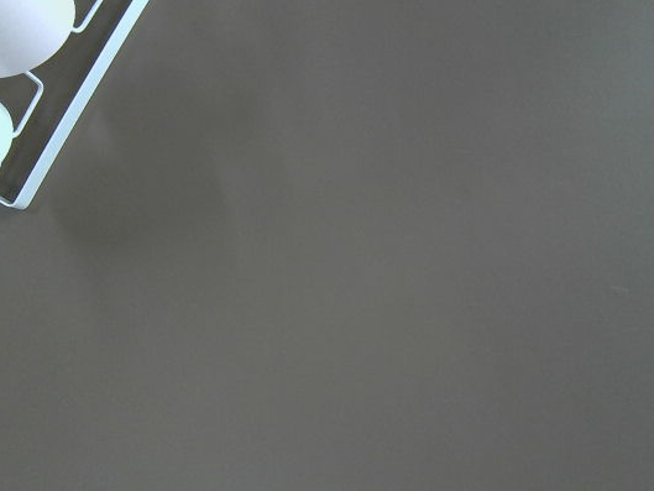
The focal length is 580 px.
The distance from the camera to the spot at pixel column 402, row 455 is 12.6 in.
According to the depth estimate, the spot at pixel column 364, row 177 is 13.3 in from the camera.
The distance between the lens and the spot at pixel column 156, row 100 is 14.0 in.
